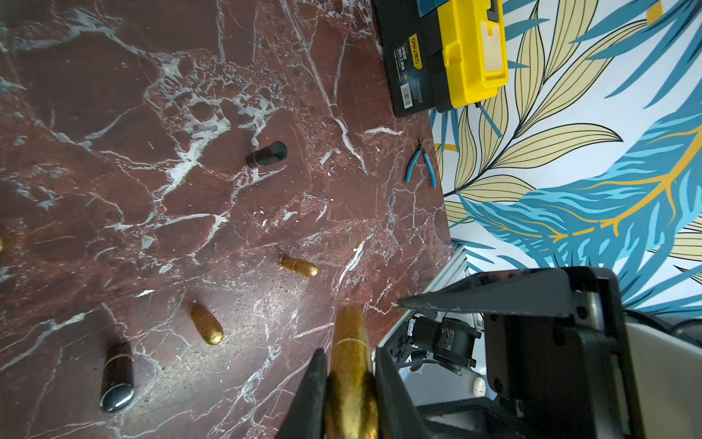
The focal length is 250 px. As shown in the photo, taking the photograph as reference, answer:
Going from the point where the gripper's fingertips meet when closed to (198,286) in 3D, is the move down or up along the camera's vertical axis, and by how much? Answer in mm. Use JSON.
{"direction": "down", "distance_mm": 24}

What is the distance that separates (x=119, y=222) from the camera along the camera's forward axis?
242mm

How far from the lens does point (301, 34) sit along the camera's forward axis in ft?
1.240

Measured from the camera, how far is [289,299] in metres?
0.368

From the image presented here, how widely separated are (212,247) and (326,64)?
32.3 cm

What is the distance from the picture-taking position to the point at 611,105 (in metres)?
0.449

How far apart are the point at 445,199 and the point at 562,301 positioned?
0.669 meters

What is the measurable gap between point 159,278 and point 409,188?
480 millimetres

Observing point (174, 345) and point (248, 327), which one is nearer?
point (174, 345)

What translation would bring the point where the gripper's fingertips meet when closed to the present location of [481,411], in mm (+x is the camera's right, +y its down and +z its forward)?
(79, 58, 52)

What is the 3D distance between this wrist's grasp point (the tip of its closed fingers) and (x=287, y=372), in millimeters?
333

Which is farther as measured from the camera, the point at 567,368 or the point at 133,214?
the point at 133,214

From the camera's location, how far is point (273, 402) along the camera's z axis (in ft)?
1.159

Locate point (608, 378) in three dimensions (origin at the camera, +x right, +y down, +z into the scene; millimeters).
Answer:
(118, 68, 112)

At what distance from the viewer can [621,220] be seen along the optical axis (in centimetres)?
49.6

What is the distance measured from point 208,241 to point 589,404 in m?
0.338

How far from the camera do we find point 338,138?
1.408 ft

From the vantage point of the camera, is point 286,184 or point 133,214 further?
point 286,184

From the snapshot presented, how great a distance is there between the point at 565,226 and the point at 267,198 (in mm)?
652

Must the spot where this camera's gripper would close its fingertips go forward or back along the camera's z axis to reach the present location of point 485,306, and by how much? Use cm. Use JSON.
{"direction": "forward", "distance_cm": 2.7}

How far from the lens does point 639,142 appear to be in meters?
0.441

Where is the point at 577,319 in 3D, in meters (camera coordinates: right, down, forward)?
(0.113, 0.047, 0.123)

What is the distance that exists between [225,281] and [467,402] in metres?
0.281

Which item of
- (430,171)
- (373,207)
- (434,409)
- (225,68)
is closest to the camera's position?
(434,409)

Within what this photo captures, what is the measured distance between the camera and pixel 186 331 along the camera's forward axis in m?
0.282

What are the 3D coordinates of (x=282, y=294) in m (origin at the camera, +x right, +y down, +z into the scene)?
(-0.100, 0.105, 0.360)

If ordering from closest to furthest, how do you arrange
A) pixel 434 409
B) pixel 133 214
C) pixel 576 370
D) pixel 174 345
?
pixel 576 370 < pixel 434 409 < pixel 133 214 < pixel 174 345
